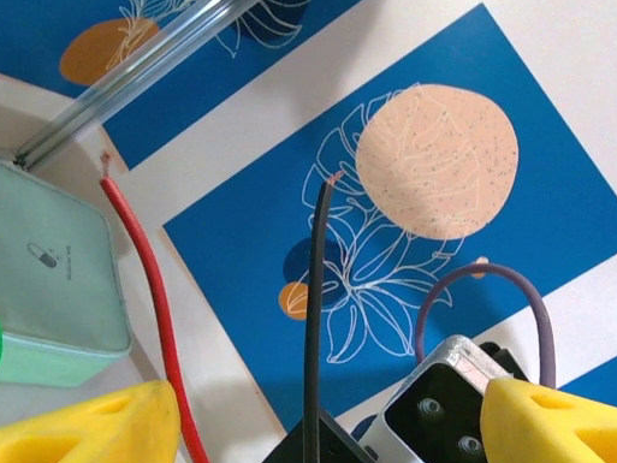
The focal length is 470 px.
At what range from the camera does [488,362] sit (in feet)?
0.561

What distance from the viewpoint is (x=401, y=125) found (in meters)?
0.718

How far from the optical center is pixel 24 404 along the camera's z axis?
1.791 ft

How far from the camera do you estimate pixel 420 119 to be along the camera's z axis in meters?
0.711

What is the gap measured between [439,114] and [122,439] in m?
0.703

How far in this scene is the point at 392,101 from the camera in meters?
0.719

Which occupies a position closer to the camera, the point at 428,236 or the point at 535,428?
the point at 535,428

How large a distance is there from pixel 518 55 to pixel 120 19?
1.909 feet

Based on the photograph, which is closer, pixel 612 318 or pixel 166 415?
pixel 166 415

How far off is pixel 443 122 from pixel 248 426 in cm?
57.6

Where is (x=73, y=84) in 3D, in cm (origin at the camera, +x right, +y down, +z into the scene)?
(-37.2, -23.3, 75.5)

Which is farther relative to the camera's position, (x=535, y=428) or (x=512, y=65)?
(x=512, y=65)

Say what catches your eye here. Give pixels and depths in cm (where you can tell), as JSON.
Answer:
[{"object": "mint-green box", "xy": [39, 271], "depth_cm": 56.2}, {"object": "corner rail", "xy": [177, 54], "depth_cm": 77.4}, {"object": "cables", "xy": [156, 301]}]

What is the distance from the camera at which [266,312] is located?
2.524 ft

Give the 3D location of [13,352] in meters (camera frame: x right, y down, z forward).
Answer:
(-0.305, 0.126, 0.496)

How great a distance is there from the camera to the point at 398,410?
17.6cm

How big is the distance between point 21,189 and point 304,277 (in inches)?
16.09

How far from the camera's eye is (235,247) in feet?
2.553
